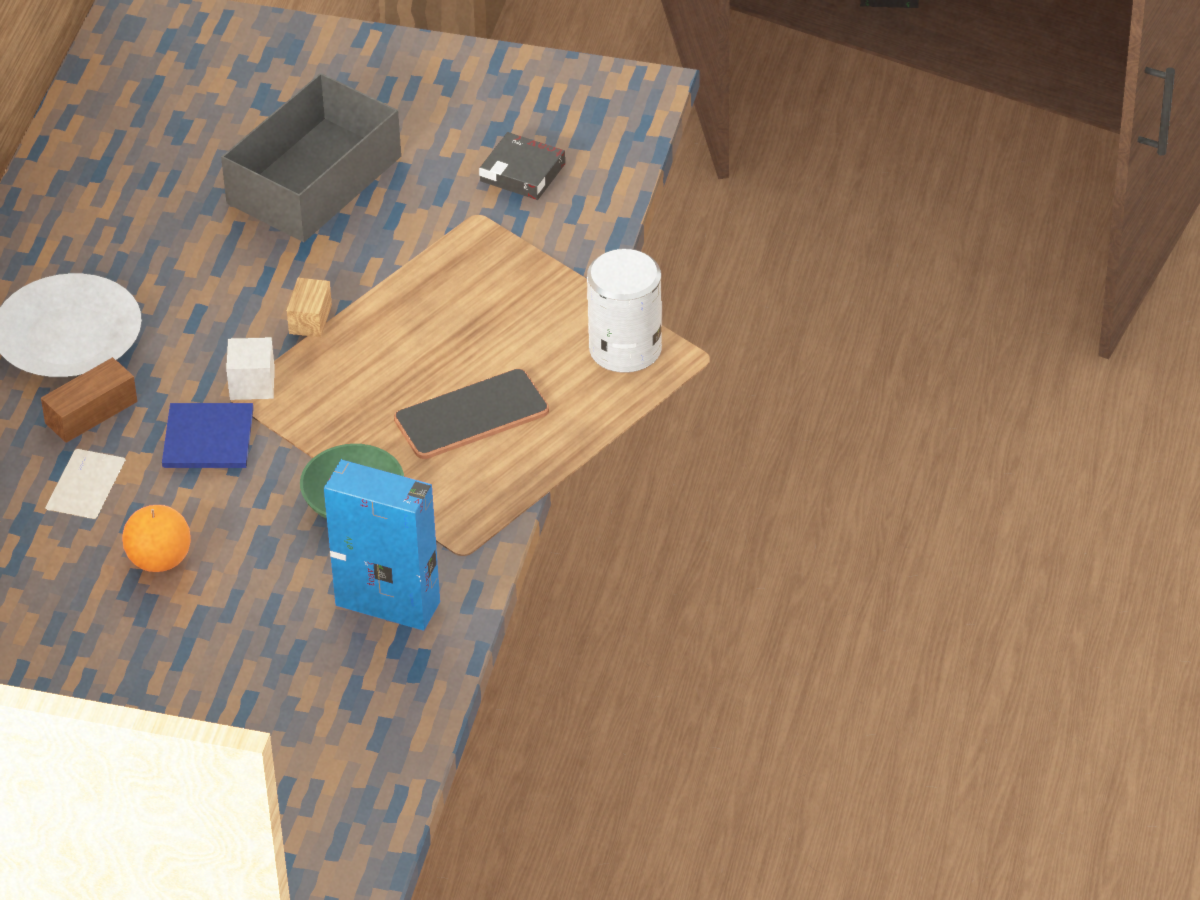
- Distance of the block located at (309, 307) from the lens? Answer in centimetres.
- 412 cm
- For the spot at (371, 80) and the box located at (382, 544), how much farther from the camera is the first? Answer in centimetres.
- 63 cm
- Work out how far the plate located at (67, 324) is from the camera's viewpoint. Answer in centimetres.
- 415 cm
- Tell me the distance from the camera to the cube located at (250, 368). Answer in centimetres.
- 404 cm
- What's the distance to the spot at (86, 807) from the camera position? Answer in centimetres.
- 312 cm
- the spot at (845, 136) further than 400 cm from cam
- Yep
